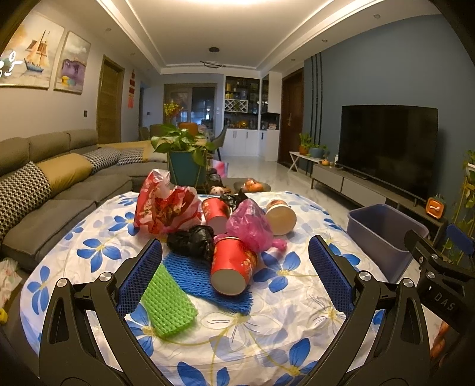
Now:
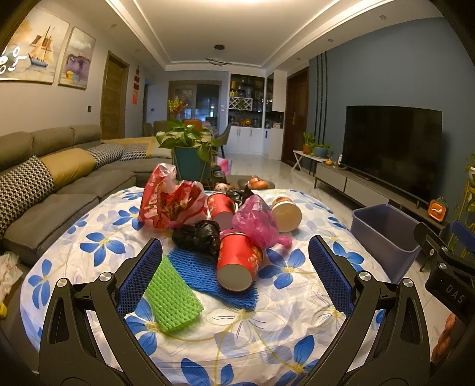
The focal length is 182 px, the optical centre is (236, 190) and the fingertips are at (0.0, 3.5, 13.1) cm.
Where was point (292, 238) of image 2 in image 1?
[287, 241]
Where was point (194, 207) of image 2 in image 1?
[188, 212]
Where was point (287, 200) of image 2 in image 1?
[281, 203]
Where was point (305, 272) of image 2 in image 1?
[300, 275]
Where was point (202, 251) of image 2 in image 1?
[197, 256]
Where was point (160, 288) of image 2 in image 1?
[155, 293]
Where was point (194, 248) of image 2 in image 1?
[189, 253]
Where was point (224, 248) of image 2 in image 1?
[218, 252]
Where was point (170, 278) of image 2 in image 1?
[165, 283]
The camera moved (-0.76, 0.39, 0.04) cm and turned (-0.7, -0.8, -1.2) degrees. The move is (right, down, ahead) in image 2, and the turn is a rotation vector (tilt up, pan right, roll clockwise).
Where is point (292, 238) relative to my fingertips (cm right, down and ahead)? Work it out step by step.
In image 1: (287, 241)
Lens distortion: small
Corrected for the turn = (287, 241) rotated by (0.7, 0.8, 1.2) degrees = (289, 240)
Parallax in x = 289 - 292 = -3 px, too small to triangulate
Depth ≈ 35.8 cm
Right of the camera ≈ 11.8 cm
Down from the camera ≈ 10.2 cm
Offset = (right, down, depth) - fingertips = (11.8, 10.2, 35.8) - (0.0, 3.5, 13.1) = (11.8, 6.7, 22.7) cm
Between the fingers? no
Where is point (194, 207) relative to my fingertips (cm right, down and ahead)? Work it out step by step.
In image 1: (188, 212)
Lens distortion: small
Corrected for the turn = (188, 212) rotated by (0.7, 0.8, 1.2) degrees = (190, 209)
Parallax in x = 190 - 194 = -4 px, too small to triangulate
Depth ≈ 31.4 cm
Right of the camera ≈ -7.3 cm
Down from the camera ≈ 3.1 cm
Offset = (right, down, depth) - fingertips = (-7.3, 3.1, 31.4) - (0.0, 3.5, 13.1) = (-7.3, -0.4, 18.3) cm
Between the fingers? no
